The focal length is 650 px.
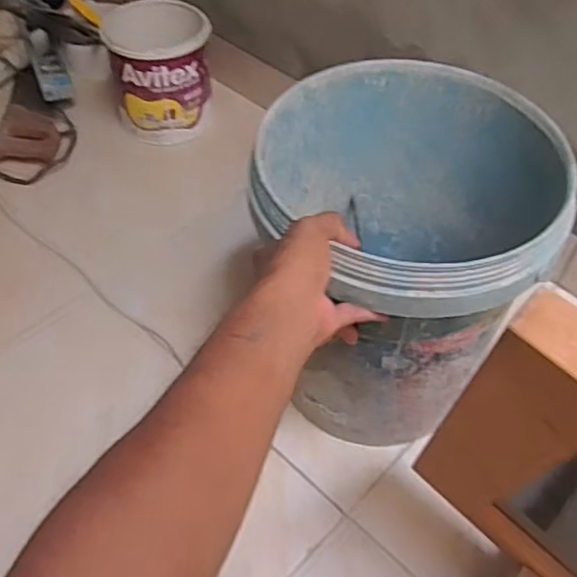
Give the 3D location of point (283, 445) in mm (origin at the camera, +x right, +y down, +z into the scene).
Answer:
(-6, 199, 835)

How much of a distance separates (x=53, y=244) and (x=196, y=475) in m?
0.760

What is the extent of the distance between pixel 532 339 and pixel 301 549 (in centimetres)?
50.6

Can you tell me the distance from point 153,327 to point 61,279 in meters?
0.184

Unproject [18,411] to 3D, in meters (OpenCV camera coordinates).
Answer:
(-0.339, 0.155, 0.829)

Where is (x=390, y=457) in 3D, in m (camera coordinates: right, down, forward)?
(0.126, 0.208, 0.805)

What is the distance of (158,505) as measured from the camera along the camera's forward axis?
1.102 ft

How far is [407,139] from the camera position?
0.775 meters

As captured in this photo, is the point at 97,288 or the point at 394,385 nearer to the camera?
the point at 394,385

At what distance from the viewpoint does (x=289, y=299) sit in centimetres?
46.4

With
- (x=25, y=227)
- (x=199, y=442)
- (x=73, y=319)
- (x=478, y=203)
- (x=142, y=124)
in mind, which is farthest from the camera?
(x=142, y=124)

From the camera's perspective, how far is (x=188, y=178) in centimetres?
112.6

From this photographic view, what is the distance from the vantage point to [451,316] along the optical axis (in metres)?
0.572

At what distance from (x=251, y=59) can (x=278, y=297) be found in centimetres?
90.4

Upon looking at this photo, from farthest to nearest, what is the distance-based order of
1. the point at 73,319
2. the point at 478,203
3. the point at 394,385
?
the point at 73,319, the point at 478,203, the point at 394,385

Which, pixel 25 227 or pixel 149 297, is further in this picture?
pixel 25 227

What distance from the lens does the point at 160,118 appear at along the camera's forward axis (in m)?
1.149

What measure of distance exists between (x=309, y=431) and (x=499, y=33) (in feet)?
1.898

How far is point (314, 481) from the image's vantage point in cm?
79.6

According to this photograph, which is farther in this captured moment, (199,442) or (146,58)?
(146,58)

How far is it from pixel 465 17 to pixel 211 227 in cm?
47.9

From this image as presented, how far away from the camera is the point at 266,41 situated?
1.195 metres

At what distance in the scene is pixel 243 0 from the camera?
1.172 metres
